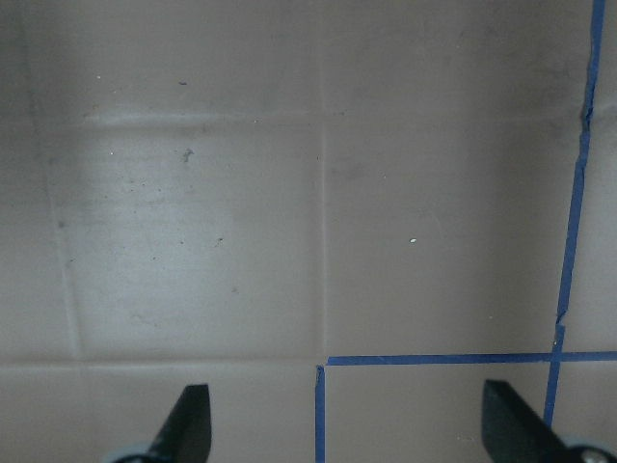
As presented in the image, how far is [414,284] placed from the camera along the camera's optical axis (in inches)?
16.73

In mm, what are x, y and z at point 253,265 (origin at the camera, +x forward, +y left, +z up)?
(422, 53, -31)

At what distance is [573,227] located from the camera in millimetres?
412

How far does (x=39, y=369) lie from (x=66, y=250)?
131 mm

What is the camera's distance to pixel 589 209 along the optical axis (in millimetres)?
408

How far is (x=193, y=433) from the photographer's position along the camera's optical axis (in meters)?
0.13

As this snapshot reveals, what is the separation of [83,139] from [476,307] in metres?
0.39

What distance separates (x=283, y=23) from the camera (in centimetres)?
37.4

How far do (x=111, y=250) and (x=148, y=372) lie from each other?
0.424 ft

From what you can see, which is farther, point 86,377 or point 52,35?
point 86,377

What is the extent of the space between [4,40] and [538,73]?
1.499ft

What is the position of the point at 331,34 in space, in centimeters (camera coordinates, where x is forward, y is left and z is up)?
(37.6, -1.8, 16.7)

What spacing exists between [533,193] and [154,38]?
1.178 feet

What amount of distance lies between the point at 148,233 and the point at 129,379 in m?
0.15

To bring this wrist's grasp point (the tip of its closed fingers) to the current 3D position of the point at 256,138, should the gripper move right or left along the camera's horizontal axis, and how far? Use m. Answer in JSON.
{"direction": "left", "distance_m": 0.059}

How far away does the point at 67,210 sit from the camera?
41.0 cm

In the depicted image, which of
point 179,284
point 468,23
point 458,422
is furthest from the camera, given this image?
point 458,422

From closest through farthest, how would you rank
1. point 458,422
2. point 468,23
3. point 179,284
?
point 468,23 < point 179,284 < point 458,422

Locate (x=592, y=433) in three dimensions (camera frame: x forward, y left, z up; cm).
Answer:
(46.0, -29.2, -20.8)

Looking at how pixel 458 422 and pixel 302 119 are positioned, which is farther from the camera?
pixel 458 422

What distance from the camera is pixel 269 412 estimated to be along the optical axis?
0.46 metres

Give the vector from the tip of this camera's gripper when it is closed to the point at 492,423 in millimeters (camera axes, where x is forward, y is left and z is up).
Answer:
(-23, -44, -1)

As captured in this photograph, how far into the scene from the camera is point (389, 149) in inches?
15.63

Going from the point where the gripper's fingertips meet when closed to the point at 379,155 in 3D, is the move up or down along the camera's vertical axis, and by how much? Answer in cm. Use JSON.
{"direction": "up", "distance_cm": 12.7}

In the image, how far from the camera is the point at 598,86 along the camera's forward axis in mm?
385

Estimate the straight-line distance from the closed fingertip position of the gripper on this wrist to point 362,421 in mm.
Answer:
330

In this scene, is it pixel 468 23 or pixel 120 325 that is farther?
pixel 120 325
